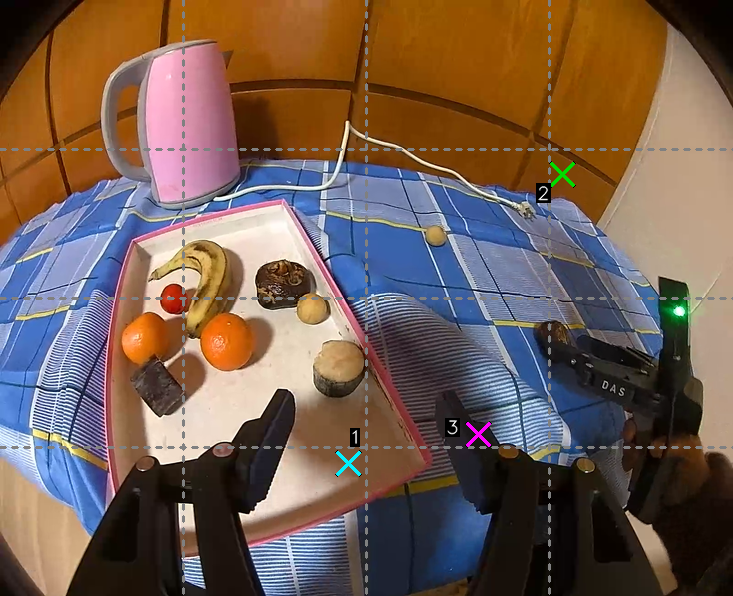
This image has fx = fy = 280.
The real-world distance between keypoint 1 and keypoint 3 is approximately four inches.
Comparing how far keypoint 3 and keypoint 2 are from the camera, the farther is keypoint 2.
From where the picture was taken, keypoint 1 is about six inches away.
